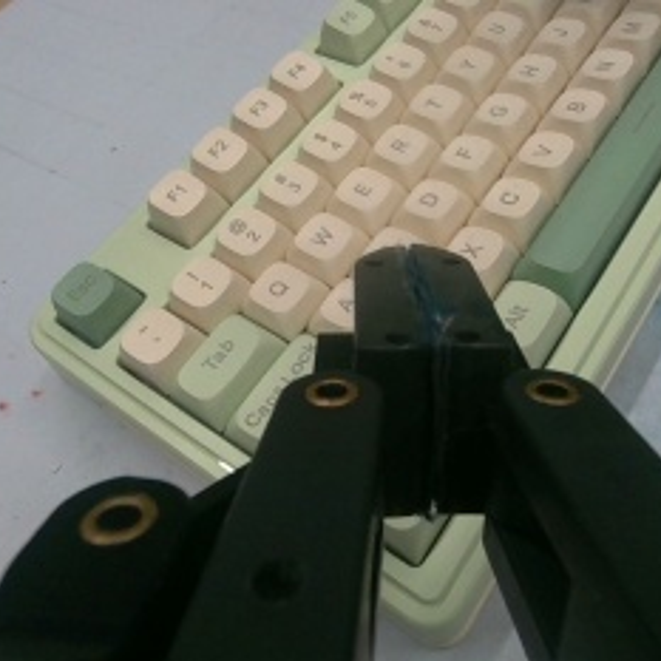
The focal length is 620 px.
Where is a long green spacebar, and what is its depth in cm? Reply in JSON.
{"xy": [568, 253], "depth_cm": 15.0}
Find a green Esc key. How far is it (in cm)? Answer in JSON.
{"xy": [97, 302], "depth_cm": 16.2}
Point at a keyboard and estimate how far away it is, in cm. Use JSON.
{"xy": [509, 131], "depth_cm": 17.3}
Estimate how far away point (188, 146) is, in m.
0.250
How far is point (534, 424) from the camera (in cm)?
6.8
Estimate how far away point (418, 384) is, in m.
0.081
